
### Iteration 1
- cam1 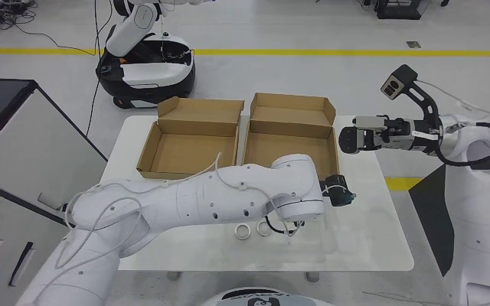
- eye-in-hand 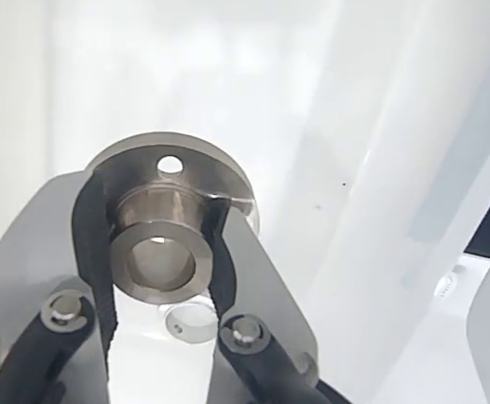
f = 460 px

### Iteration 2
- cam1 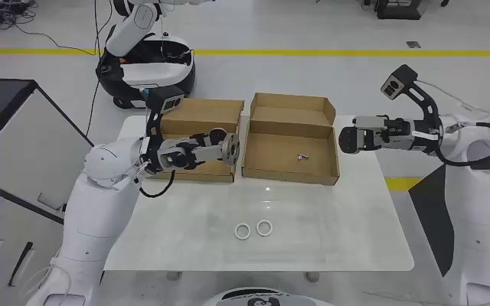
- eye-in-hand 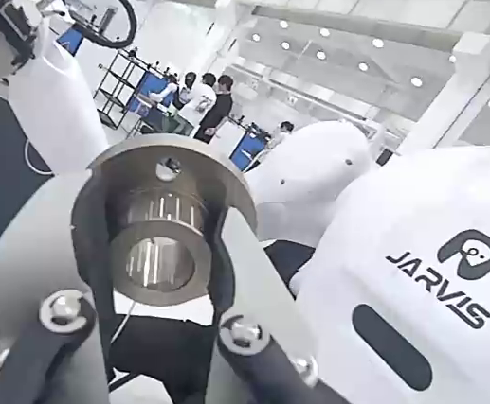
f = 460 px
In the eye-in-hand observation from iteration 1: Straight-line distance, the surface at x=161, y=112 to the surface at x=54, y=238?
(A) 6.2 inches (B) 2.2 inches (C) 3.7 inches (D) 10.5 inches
(A)
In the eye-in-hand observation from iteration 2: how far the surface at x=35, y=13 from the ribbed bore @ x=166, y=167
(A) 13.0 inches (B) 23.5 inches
(A)

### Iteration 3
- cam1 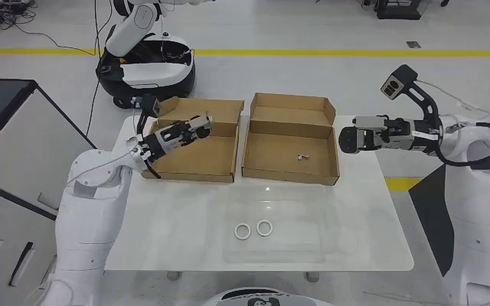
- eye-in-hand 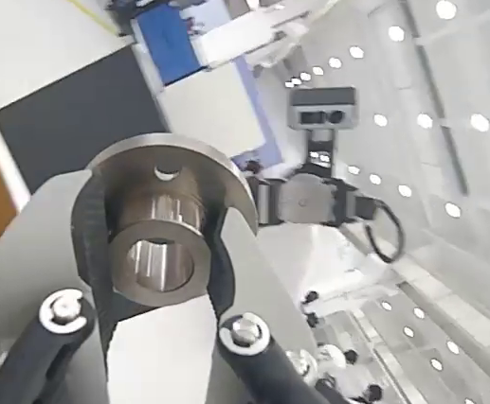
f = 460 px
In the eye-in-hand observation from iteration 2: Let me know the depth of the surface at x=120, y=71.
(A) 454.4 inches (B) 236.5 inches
(B)
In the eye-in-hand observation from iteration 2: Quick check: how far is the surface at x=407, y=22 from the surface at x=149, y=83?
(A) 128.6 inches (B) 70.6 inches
(A)
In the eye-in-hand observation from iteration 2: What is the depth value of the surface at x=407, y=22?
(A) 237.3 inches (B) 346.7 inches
(A)
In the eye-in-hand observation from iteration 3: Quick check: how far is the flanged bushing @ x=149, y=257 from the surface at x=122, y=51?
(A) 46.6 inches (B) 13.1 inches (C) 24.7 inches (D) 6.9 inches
(A)
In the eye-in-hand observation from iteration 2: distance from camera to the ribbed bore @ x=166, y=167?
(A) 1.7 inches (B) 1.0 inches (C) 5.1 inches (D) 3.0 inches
(C)
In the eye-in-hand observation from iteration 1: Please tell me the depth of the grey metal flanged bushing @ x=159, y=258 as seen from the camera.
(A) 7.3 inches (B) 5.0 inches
(B)
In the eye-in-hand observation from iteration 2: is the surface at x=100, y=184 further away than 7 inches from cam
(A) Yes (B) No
(B)
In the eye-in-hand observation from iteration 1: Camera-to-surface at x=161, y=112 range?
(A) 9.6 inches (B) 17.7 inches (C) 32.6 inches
(A)
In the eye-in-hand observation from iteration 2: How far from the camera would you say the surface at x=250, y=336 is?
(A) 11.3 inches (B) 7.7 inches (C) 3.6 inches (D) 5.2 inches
(C)
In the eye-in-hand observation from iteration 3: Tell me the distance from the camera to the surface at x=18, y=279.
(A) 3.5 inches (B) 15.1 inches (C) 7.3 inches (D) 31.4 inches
(A)
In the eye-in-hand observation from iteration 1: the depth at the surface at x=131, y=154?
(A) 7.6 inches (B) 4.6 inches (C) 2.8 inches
(B)
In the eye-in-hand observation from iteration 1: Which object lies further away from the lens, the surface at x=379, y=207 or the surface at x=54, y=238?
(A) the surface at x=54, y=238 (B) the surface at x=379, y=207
(B)
